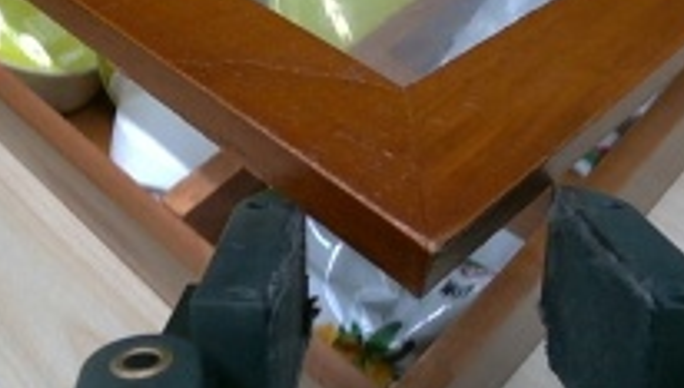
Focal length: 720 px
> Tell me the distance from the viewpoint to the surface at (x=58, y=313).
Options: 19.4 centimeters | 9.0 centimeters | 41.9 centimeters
19.4 centimeters
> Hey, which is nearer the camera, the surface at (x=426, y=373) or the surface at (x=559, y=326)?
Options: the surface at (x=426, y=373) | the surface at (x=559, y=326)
the surface at (x=559, y=326)
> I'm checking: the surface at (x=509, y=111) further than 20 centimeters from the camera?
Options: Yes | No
No
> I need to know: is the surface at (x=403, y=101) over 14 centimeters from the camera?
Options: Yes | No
No
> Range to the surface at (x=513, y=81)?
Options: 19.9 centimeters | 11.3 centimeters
11.3 centimeters
